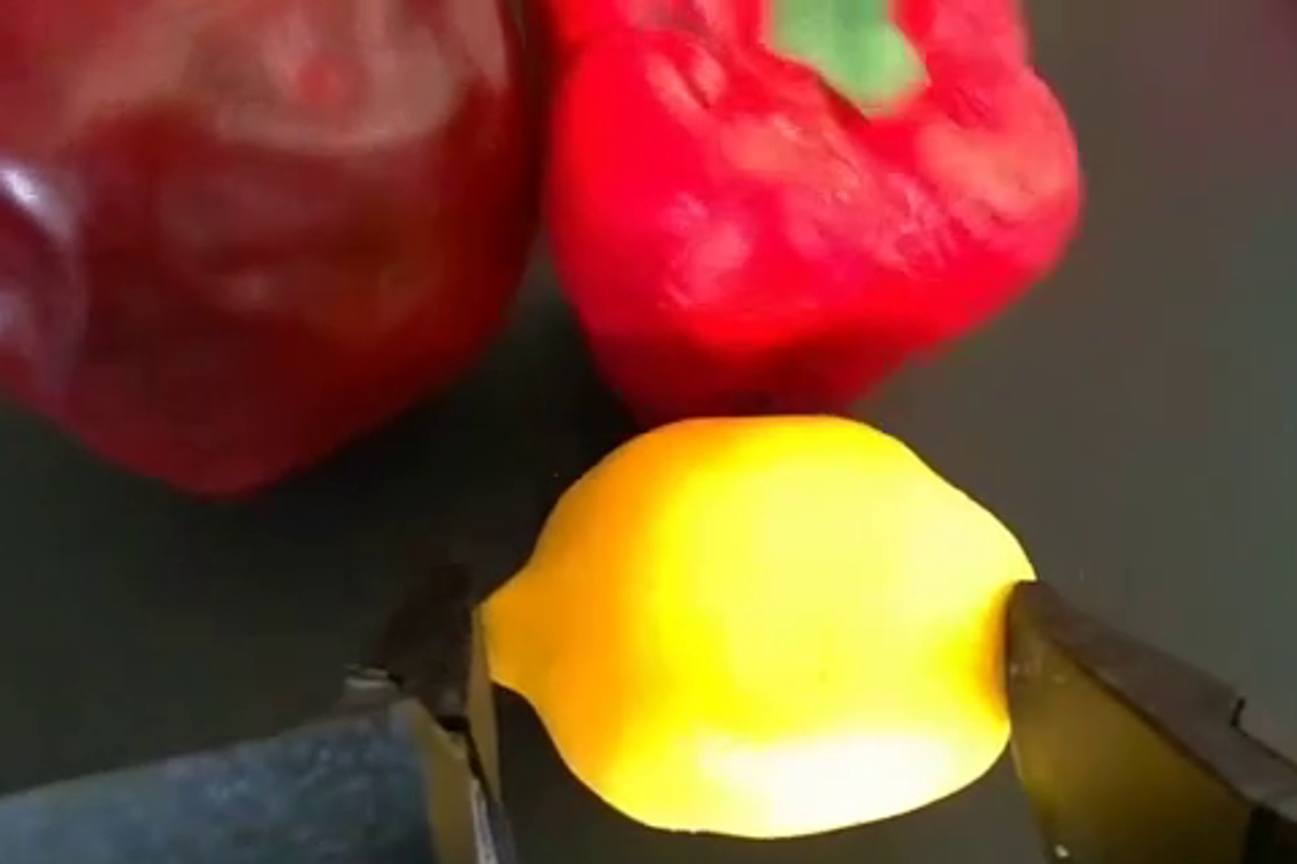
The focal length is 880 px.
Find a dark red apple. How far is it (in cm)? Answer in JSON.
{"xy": [193, 220], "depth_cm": 7.4}
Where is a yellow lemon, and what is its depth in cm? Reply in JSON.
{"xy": [754, 621], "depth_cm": 9.1}
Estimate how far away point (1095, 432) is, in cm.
17.0
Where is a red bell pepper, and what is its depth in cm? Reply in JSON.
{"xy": [797, 177], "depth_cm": 8.9}
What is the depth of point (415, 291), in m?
0.09
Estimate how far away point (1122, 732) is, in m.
0.07
